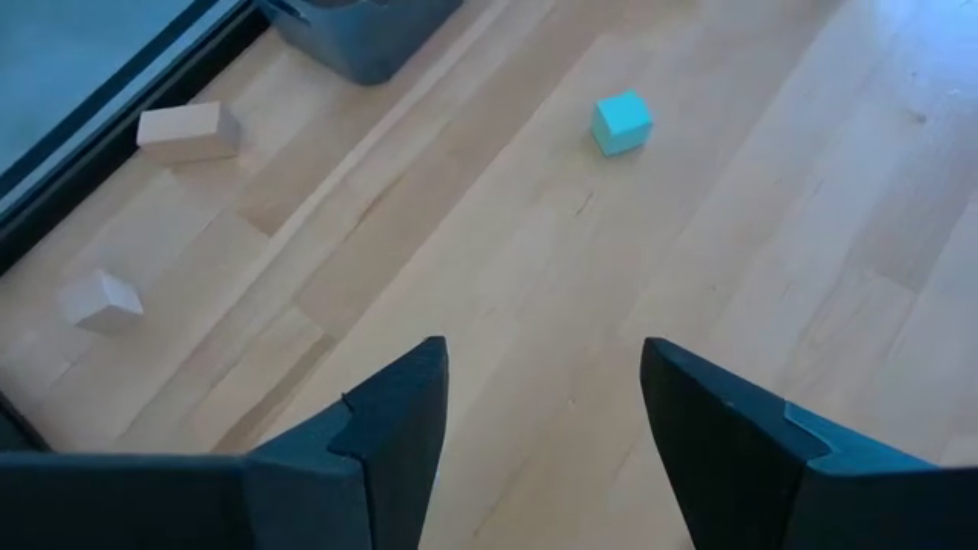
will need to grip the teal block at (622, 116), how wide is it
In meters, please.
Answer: 0.040 m
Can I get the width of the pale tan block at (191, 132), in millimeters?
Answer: 41 mm
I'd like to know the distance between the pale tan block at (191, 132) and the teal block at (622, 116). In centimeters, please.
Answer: 31.1 cm
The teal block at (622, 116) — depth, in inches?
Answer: 13.5 in
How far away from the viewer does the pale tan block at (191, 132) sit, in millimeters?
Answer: 359 mm
